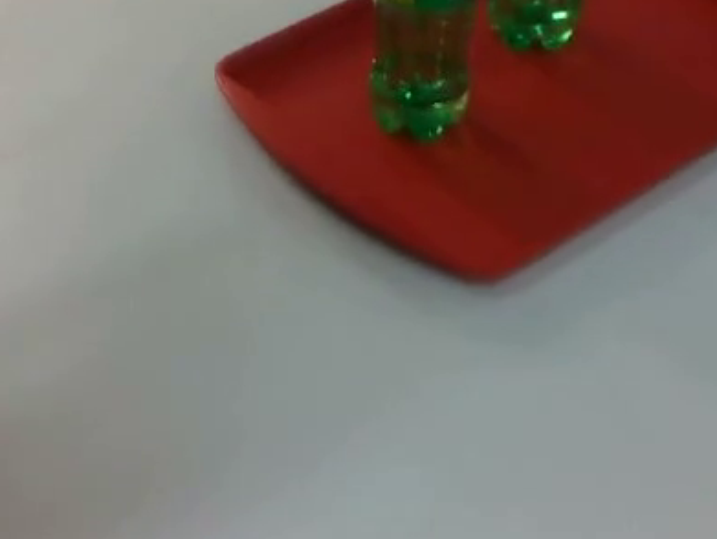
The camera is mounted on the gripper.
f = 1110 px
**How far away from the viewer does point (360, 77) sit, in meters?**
I'd say 0.742 meters.

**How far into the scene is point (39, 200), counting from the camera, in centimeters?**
65.8 centimeters, roughly.

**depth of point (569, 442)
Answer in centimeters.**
54.2 centimeters or so.

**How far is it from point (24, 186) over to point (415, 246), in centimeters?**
It comes to 23.9 centimeters.

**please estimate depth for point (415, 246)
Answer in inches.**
It's roughly 24.3 inches from the lens.

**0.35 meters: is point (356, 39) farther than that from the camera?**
yep

